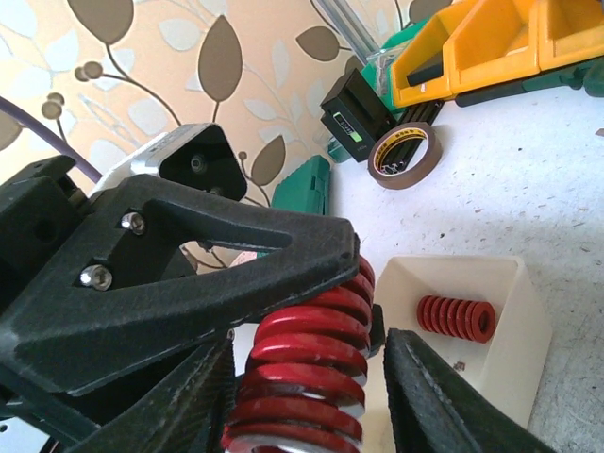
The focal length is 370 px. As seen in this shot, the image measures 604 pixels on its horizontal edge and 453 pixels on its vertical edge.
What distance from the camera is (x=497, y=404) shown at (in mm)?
197

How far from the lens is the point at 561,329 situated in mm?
244

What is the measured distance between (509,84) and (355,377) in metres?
0.479

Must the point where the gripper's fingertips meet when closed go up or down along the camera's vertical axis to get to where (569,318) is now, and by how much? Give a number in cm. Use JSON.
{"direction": "down", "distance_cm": 3.0}

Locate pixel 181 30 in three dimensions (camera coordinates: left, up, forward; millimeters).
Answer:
(205, 338, 633)

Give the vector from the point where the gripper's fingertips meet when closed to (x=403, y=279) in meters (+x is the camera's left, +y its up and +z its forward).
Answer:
(-0.084, -0.012, 0.204)

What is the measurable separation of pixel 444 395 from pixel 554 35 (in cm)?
46.5

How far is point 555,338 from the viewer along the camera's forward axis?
0.243 metres

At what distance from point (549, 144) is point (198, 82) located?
0.554 meters

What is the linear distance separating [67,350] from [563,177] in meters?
0.380

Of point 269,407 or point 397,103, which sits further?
point 397,103

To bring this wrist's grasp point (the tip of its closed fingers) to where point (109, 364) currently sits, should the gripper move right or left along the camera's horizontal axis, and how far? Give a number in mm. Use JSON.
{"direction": "left", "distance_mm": 46}

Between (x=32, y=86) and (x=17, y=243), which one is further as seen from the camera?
(x=32, y=86)

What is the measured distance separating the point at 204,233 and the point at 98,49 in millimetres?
619

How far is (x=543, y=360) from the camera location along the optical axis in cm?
23.5

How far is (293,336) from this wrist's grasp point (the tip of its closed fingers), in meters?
0.014

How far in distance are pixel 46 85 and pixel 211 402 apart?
0.667 m

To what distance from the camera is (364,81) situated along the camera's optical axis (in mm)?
591

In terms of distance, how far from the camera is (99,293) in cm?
8.7

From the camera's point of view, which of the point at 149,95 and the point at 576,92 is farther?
the point at 149,95

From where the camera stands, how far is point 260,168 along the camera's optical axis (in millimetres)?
734

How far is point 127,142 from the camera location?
62.1 cm

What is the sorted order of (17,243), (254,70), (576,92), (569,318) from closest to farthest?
(17,243) → (569,318) → (576,92) → (254,70)

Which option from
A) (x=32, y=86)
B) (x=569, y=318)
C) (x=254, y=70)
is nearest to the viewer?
(x=569, y=318)

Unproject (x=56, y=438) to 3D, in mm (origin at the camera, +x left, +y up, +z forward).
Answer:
(74, -65, 110)

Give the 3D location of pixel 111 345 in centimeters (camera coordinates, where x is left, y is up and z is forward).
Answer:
(4.3, -2.8, 8.4)

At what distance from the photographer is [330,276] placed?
0.090m
